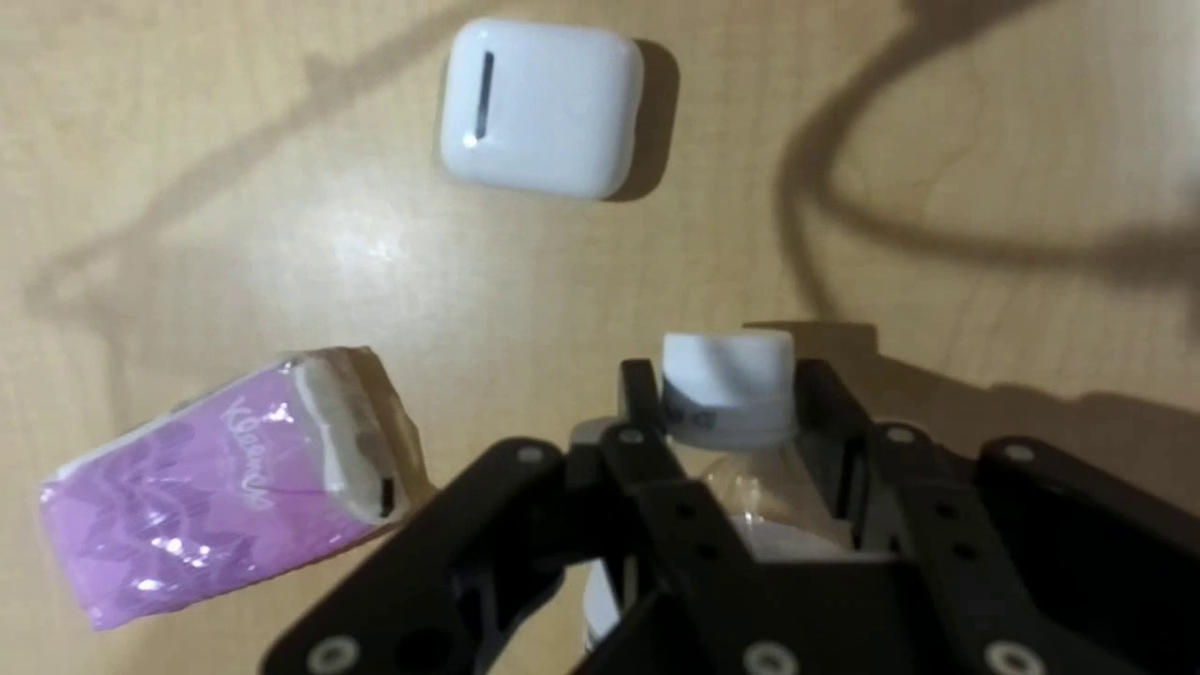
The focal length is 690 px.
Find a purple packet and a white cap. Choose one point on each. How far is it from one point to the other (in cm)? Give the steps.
Purple packet: at (244, 486), depth ≈ 19.8 cm
White cap: at (727, 371), depth ≈ 15.5 cm
Gap in the image plane ≈ 13.6 cm
Depth gap = 19.8 - 15.5 = 4.3 cm
Straight-line distance = sqrt(gap in the image plane^2 + depth gap^2) = sqrt(13.6^2 + 4.3^2) = 14.3 cm
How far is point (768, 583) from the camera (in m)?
0.082
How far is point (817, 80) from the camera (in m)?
0.182
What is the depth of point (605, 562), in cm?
12.5
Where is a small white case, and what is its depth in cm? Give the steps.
Position in the image: (544, 81)
Edge pixels: (445, 92), (635, 119)
Size in pixels = sqrt((635 - 445)^2 + (119 - 92)^2) = 192 px
Actual size ≈ 5.1 cm
Distance = focal length * actual size / size in pixels = 690 * 5.1 / 192 = 18.3 cm
